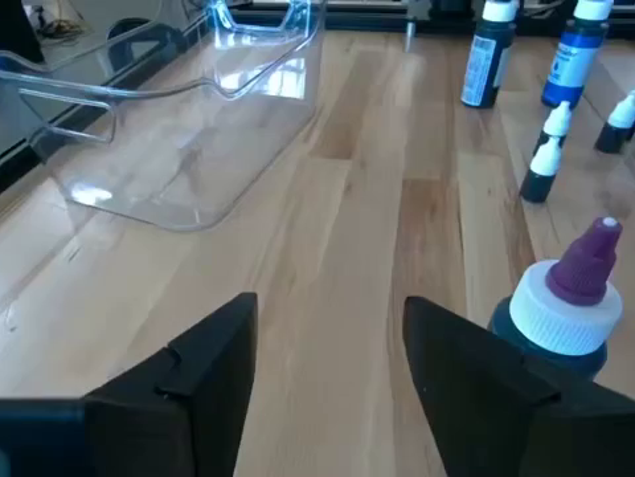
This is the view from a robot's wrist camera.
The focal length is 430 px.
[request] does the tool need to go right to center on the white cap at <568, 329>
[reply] Yes.
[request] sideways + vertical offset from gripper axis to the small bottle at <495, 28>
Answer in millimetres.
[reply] Right by 170 mm, up by 107 mm.
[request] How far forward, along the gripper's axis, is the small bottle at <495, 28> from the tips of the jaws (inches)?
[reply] 13.4 in.
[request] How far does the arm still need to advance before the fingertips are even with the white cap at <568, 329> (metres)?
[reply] 0.009 m.
